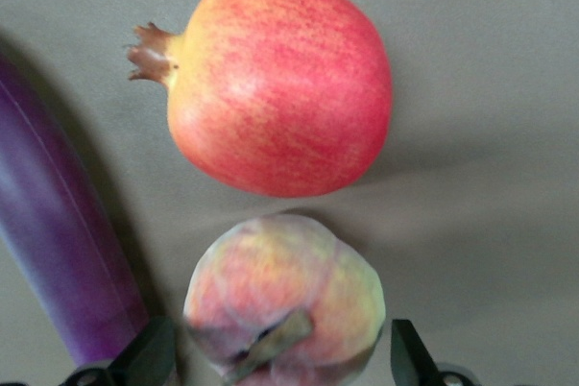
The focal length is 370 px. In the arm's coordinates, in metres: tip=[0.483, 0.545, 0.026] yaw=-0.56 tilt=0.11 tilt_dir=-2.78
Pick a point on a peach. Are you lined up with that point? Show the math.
Peach: pixel (284, 325)
Spot straight below the gripper: (285, 327)
Error right in the picture ≈ 0.004 m
Error up in the picture ≈ 0.019 m
Picture right, in the arm's axes = (cos(yaw), sin(yaw)) = (cos(-0.56), sin(-0.56)) = (0.847, -0.531)
Picture up, in the arm's axes = (-sin(yaw), cos(yaw)) = (0.531, 0.847)
Move = error right × picture right + error up × picture up = 0.004 × (0.847, -0.531) + 0.019 × (0.531, 0.847) = (0.013, 0.014) m
Target = tip + move = (0.483, 0.545) + (0.013, 0.014) = (0.496, 0.559) m
Length of the move = √(0.013² + 0.014²) = 0.019 m
Lined up (within 0.02 m)? 0.019 < 0.02, so yes
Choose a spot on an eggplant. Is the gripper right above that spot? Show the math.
Eggplant: pixel (58, 239)
Spot straight below the gripper: (285, 327)
Error right in the picture ≈ -0.096 m
Error up in the picture ≈ 0.042 m
Picture right, in the arm's axes = (cos(yaw), sin(yaw)) = (cos(-0.56), sin(-0.56)) = (0.847, -0.531)
Picture up, in the arm's axes = (-sin(yaw), cos(yaw)) = (0.531, 0.847)
Move = error right × picture right + error up × picture up = -0.096 × (0.847, -0.531) + 0.042 × (0.531, 0.847) = (-0.059, 0.087) m
Target = tip + move = (0.483, 0.545) + (-0.059, 0.087) = (0.424, 0.632) m
Length of the move = √((-0.059)² + 0.087²) = 0.105 m
Lined up (within 0.02 m)? 0.105 ≥ 0.02, so no
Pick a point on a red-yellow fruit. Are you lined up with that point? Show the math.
Red-yellow fruit: pixel (278, 82)
Spot straight below the gripper: (285, 327)
Error right in the picture ≈ 0.006 m
Error up in the picture ≈ 0.099 m
Picture right, in the arm's axes = (cos(yaw), sin(yaw)) = (cos(-0.56), sin(-0.56)) = (0.847, -0.531)
Picture up, in the arm's axes = (-sin(yaw), cos(yaw)) = (0.531, 0.847)
Move = error right × picture right + error up × picture up = 0.006 × (0.847, -0.531) + 0.099 × (0.531, 0.847) = (0.058, 0.081) m
Target = tip + move = (0.483, 0.545) + (0.058, 0.081) = (0.541, 0.626) m
Length of the move = √(0.058² + 0.081²) = 0.100 m
Lined up (within 0.02 m)? 0.100 ≥ 0.02, so no
